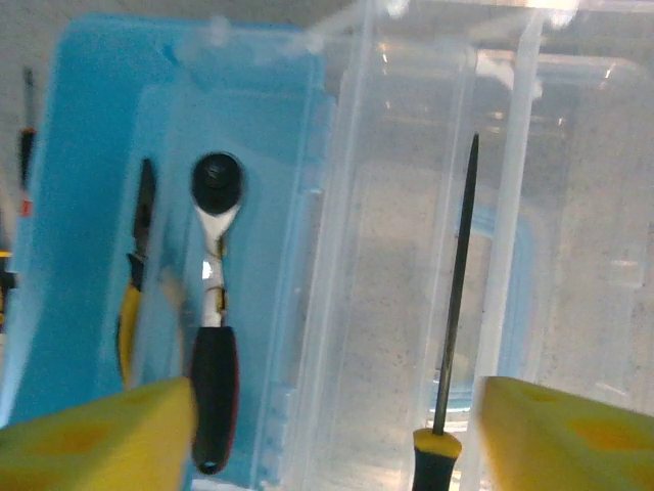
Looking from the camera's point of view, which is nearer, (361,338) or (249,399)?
(249,399)

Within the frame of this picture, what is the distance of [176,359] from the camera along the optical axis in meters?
0.28

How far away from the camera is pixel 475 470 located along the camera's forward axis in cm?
24.7

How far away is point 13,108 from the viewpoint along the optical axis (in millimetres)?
307

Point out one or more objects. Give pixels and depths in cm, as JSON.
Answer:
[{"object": "box", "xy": [86, 153], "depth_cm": 24.9}, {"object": "lid", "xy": [388, 257], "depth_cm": 26.4}, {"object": "yellow-and-black handle", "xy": [452, 308], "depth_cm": 14.9}, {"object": "black-handled ratchet", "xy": [213, 317], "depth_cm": 19.0}]

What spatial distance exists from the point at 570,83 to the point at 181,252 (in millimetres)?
280

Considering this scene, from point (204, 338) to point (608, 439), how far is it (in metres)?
0.16

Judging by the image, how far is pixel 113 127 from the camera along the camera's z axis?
26.9cm

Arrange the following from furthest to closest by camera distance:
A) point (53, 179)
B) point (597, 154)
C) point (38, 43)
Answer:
point (38, 43) > point (597, 154) > point (53, 179)

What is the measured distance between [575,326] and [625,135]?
0.12 m

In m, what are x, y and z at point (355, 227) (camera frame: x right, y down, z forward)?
(0.018, -0.015, 0.267)

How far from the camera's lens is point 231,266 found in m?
0.19

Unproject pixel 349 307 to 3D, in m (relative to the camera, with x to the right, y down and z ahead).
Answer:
(0.014, 0.038, 0.266)

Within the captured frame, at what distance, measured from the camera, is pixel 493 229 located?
0.837 ft

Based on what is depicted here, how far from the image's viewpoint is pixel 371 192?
267 millimetres

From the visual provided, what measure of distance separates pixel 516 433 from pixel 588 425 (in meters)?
0.01

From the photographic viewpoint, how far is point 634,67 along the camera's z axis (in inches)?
9.78

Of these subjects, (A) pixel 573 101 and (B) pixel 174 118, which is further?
(B) pixel 174 118
